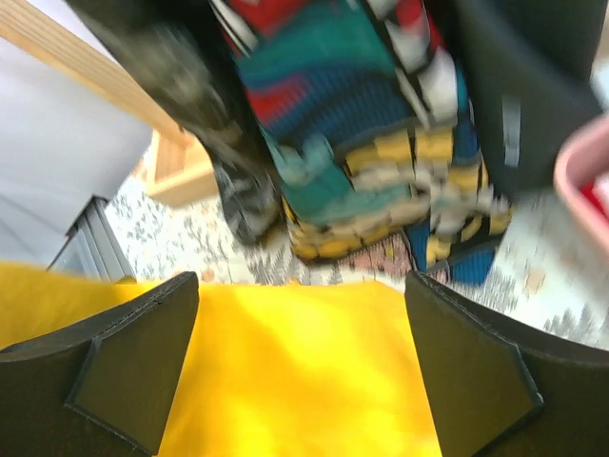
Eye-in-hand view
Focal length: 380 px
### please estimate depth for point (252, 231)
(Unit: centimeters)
approx. 37.8 cm

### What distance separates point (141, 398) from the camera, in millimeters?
approx. 97 mm

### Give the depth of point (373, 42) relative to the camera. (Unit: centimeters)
approx. 13.1 cm

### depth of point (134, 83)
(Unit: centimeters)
approx. 47.6 cm

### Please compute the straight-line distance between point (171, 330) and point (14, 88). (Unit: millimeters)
approx. 570 mm

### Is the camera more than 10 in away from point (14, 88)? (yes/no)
yes

